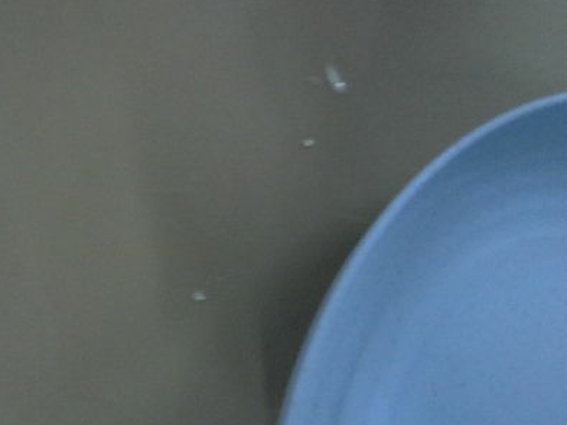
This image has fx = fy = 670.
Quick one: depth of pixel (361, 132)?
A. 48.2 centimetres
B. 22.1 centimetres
B
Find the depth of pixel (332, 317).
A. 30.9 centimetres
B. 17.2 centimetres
B
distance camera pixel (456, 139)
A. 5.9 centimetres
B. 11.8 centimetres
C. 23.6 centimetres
C
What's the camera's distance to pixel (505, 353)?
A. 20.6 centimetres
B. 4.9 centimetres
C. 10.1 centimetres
A
